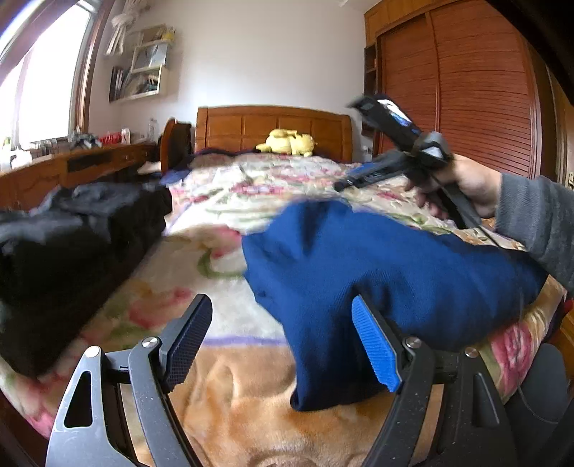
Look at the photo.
Operator: Is distance camera to the surface at (126, 199) smaller than 0.19 m?
Robot: no
Operator: Work out how far the surface at (279, 121) is from the camera's viewpoint. Measure in meters.
Robot: 1.76
Operator: What's the z-distance of the surface at (356, 105) from the camera in meters?
Robot: 0.21
Operator: Estimate depth: the surface at (215, 109). Measure in meters.
Robot: 1.64
